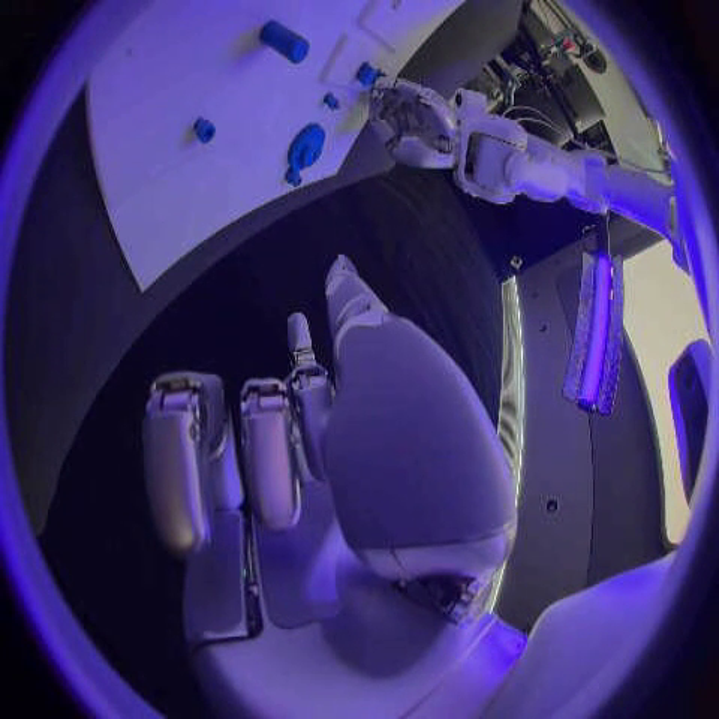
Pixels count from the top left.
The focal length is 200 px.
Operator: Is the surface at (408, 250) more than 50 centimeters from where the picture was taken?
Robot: yes
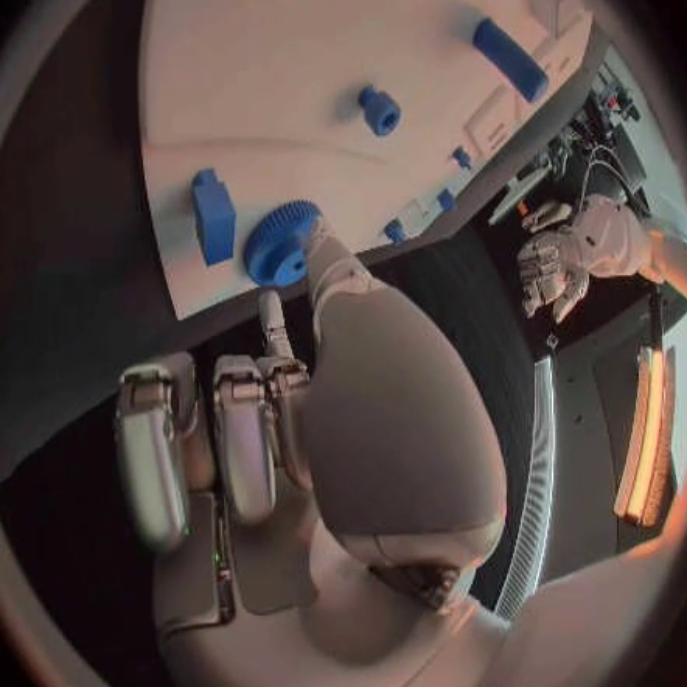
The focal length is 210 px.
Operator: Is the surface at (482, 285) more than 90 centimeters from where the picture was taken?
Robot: yes
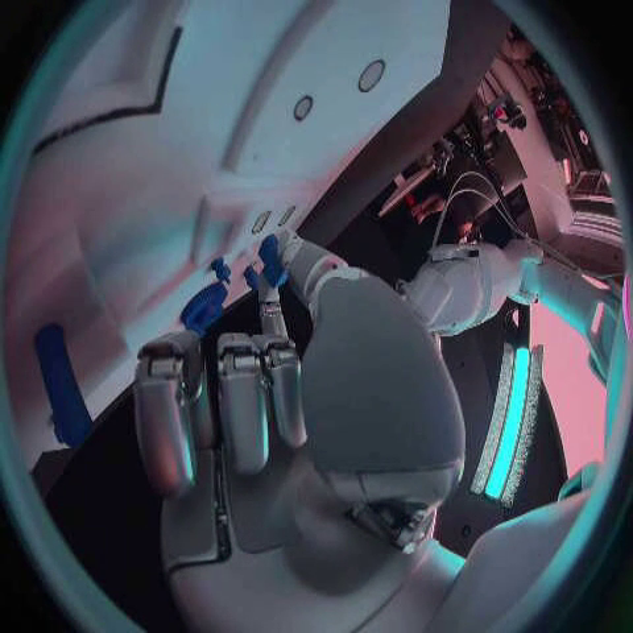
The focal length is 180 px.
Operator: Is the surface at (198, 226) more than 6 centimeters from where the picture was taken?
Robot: yes
